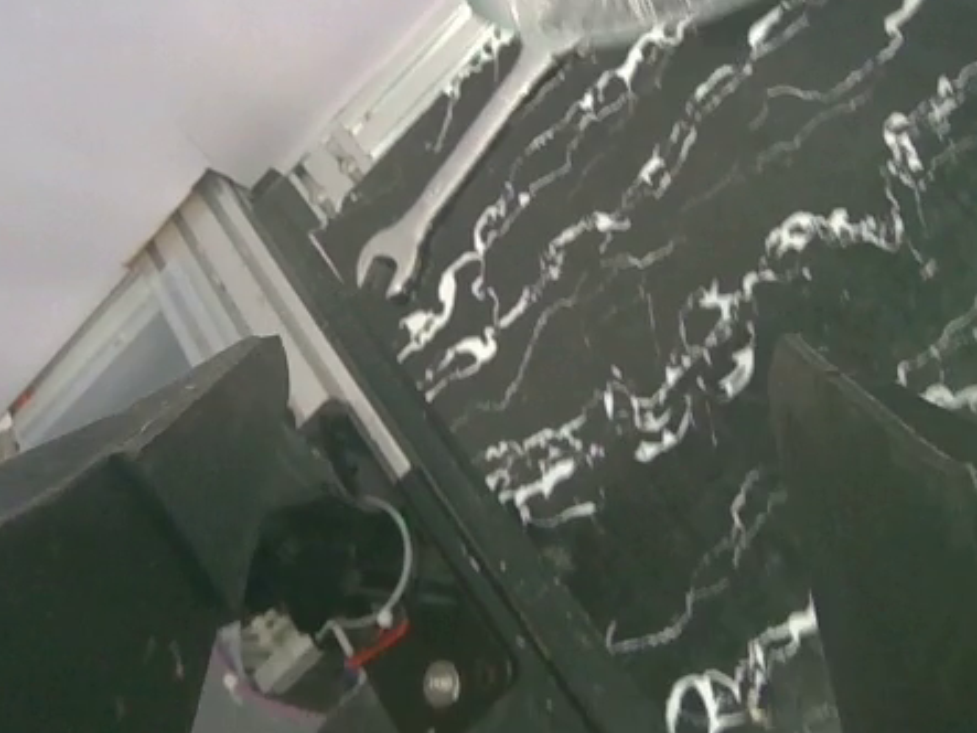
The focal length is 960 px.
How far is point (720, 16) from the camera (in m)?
0.550
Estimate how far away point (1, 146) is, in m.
0.591
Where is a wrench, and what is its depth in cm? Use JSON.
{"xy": [398, 243], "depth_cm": 59.0}
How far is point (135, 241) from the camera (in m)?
0.695
